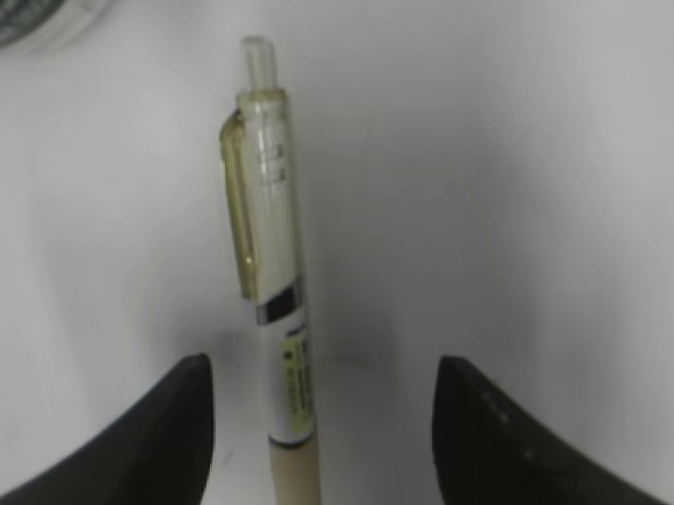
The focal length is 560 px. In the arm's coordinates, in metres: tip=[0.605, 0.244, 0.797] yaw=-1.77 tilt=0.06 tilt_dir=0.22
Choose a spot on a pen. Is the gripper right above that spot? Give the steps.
Pen: at (276, 291)
Going straight down, the gripper lands at: (321, 350)
Gap right in the image ≈ -0.011 m
Gap up in the image ≈ 0.018 m
Image right, in the arm's axes = (cos(yaw), sin(yaw)) = (cos(-1.77), sin(-1.77)) = (-0.198, -0.980)
Image up, in the arm's axes = (-sin(yaw), cos(yaw)) = (0.980, -0.198)
Move = gap right × image right + gap up × image up = -0.011 × (-0.198, -0.980) + 0.018 × (0.980, -0.198) = (0.020, 0.007) m
Goal = tip + move = (0.605, 0.244) + (0.020, 0.007) = (0.625, 0.251) m
Length of the move = √(0.020² + 0.007²) = 0.021 m
Lined up (within 0.02 m)? 0.021 ≥ 0.02, so no
